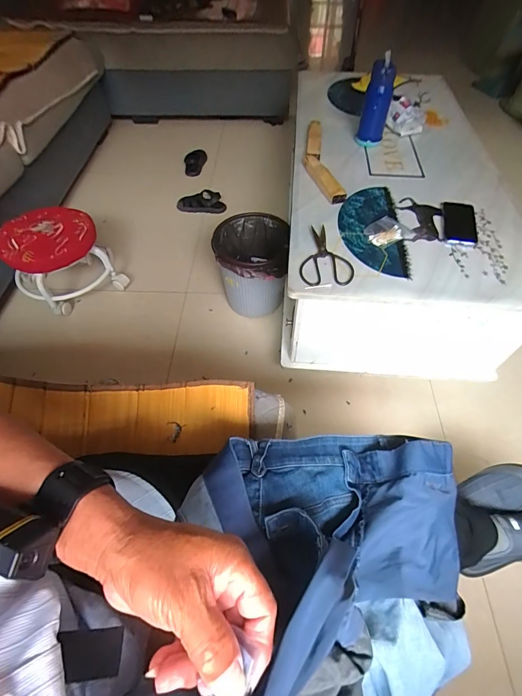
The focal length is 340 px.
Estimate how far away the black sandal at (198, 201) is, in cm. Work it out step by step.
Edges: (176, 204), (226, 206)
True size parallel to the image plane ≈ 21.5 cm
Size in pixels = √((226 − 176)² + (206 − 204)²) = 50 px
Distance = focal length × true size / size in pixels = 340 × 21.5 / 50 = 146.2 cm
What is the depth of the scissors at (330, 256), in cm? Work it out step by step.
Edges: (322, 225), (322, 284)
True size parallel to the image plane ≈ 13.4 cm
Size in pixels = 284 − 225 = 59 px
Distance = focal length × true size / size in pixels = 340 × 13.4 / 59 = 77.2 cm
